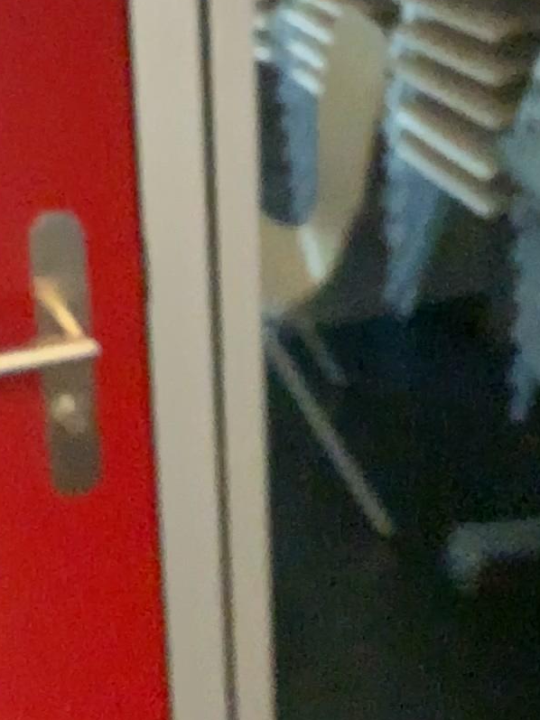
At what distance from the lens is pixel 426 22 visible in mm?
2828

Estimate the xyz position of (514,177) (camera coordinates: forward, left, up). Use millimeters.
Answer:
(2687, -444, 332)

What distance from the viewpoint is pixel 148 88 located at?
100cm

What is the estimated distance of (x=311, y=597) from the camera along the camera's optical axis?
2.49 metres

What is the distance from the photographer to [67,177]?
101 centimetres

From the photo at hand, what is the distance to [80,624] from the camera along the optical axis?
1194 millimetres

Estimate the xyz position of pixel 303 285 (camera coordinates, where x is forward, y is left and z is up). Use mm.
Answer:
(2849, -66, 144)

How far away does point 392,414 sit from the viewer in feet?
9.74

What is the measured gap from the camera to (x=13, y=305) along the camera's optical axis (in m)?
1.05

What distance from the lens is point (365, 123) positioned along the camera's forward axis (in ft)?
10.2

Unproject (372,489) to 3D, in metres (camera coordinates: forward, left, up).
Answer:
(2.74, -0.18, -0.23)

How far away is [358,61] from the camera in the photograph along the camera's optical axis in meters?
3.05
